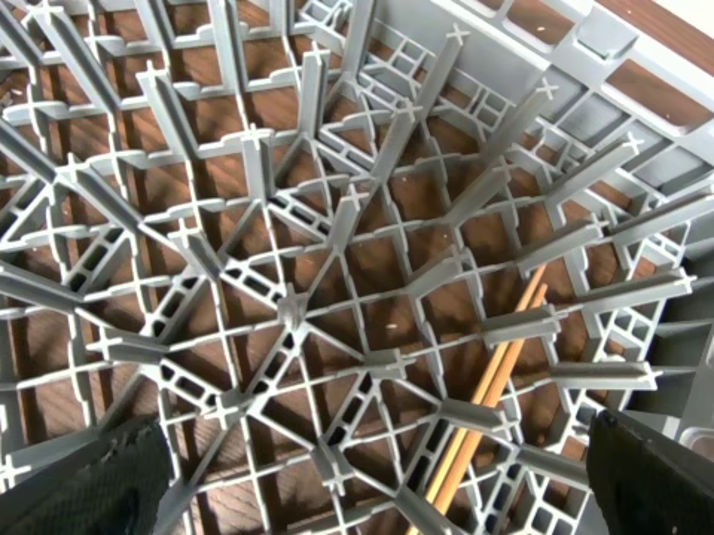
In this photo, does the surface at (x=405, y=193) lie less than 10cm from the point the shot was taken from? Write 1 for yes and 0 for no.
0

Of the surface at (x=647, y=198) and the surface at (x=249, y=290), which sits deeper in the scene? Answer in a sentence.
That would be the surface at (x=647, y=198).

How far is the surface at (x=426, y=474) from me, looking through this camera? Answer in a sentence.
I'd say 26.9cm.

Is the camera more than 14cm away from the surface at (x=628, y=170)? Write 1 for yes and 0 for no.
1

What's the z-distance of the surface at (x=656, y=317) from the camera? Tell me briefly.
Somewhere near 31.2cm.

